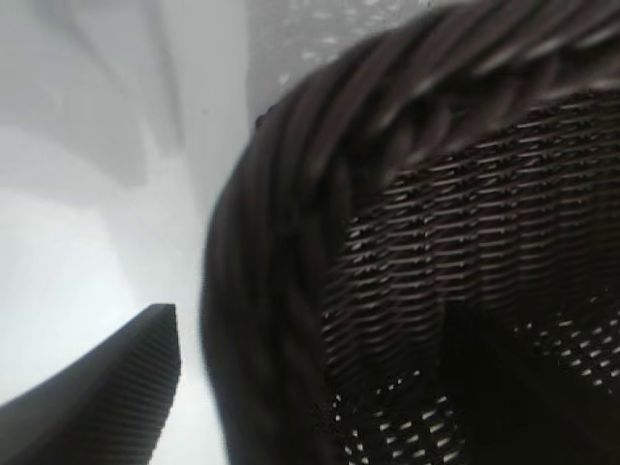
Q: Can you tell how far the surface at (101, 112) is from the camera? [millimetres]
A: The camera is 158 millimetres from the surface at (101, 112).
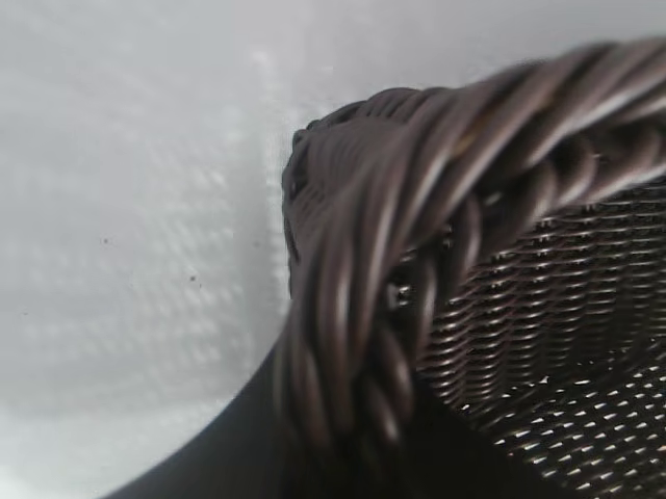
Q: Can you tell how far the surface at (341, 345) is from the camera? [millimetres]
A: The camera is 63 millimetres from the surface at (341, 345).
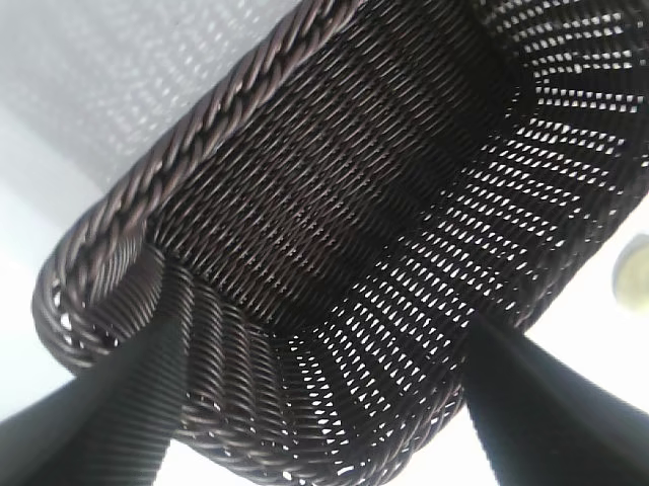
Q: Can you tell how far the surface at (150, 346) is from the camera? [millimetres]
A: The camera is 100 millimetres from the surface at (150, 346).
